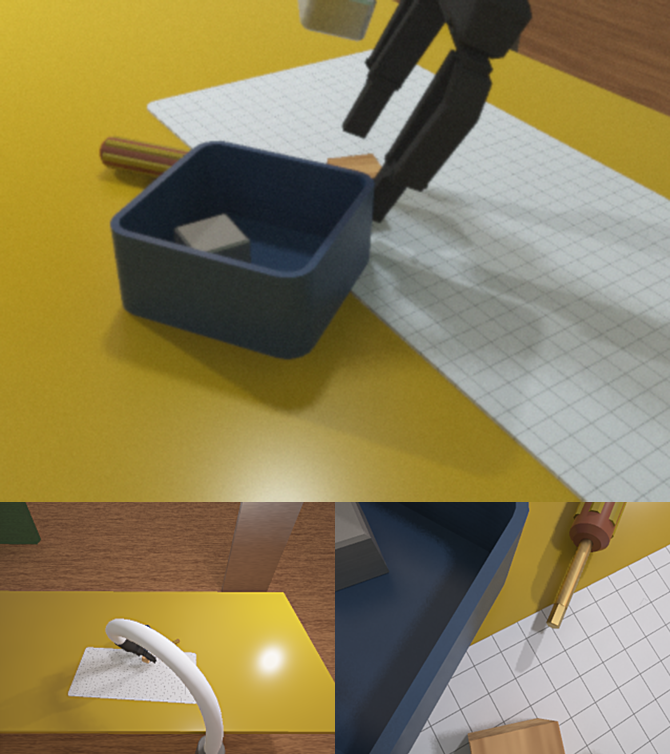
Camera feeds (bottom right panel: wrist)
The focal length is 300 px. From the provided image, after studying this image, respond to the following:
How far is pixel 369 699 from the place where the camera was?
124 mm

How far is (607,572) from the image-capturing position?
159mm

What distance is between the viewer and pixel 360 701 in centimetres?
12.4

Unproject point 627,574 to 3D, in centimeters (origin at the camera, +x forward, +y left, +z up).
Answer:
(15.8, -6.6, 2.8)

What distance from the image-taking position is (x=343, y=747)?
4.68 inches

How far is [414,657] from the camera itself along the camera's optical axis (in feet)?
0.428

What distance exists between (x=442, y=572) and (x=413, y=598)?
18 mm

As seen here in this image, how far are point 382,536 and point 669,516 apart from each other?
0.520ft

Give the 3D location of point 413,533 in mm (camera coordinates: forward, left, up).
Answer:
(145, 42, 45)

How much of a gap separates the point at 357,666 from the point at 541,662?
7.9 centimetres

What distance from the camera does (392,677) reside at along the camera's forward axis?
0.127 metres

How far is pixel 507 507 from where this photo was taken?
10.9 cm

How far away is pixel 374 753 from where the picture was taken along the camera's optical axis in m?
0.076

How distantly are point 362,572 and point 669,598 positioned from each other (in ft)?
0.493

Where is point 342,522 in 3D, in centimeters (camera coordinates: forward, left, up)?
(10.8, 5.6, 3.7)

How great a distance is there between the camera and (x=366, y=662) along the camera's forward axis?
128 millimetres

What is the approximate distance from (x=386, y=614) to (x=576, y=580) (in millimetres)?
86
